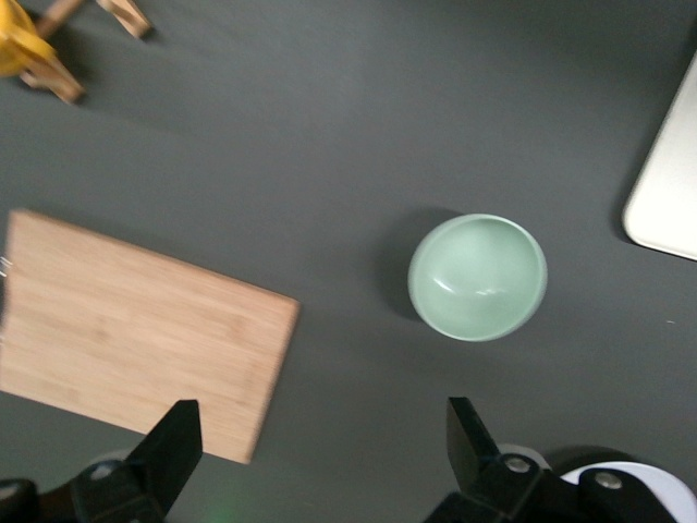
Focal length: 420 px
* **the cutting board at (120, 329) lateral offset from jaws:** left: 27cm
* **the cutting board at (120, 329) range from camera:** 50cm
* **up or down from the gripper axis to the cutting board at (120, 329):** down
